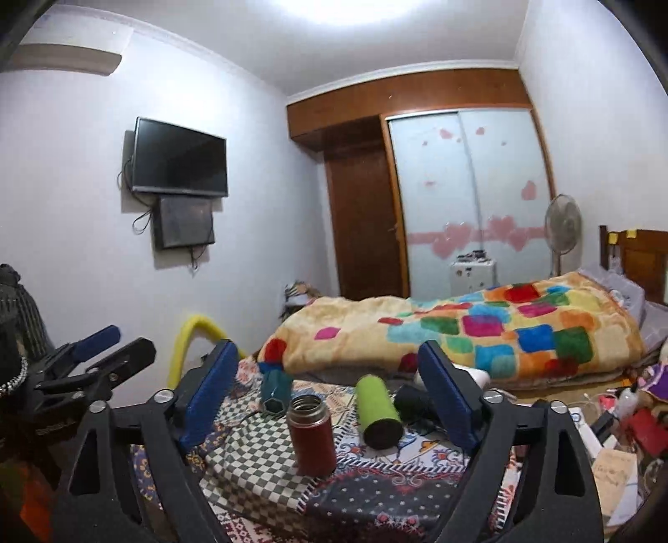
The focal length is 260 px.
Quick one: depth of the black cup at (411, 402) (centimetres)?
38.7 cm
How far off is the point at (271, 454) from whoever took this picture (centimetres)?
34.9 cm
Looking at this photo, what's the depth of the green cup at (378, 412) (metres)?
0.358 m
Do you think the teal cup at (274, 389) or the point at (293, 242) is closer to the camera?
The teal cup at (274, 389)
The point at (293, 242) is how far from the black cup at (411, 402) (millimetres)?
2239 mm
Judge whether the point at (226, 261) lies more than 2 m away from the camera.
No
